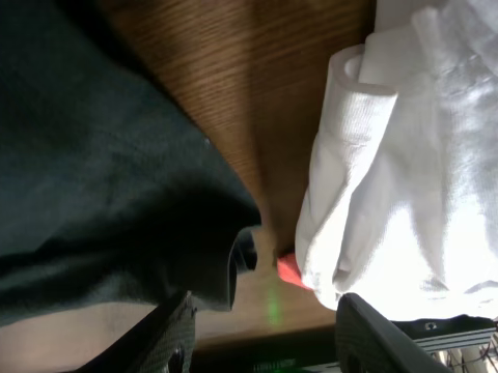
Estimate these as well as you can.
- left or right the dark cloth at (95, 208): left
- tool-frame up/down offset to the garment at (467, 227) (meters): up: 0.024
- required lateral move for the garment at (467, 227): right
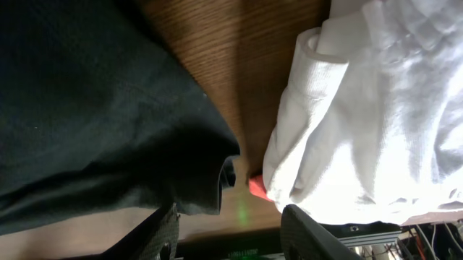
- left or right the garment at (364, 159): right
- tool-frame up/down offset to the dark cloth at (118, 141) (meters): up: 0.004
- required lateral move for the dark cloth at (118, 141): left
